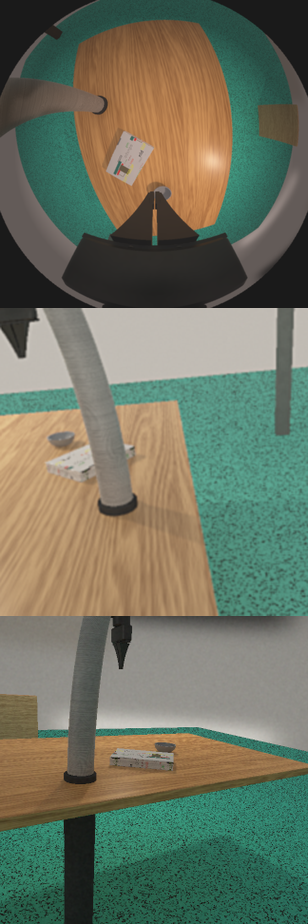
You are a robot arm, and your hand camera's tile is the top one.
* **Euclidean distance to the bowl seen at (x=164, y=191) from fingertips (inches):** 15
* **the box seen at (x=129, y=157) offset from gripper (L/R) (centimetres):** left 11
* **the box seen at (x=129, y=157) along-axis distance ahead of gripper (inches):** 11
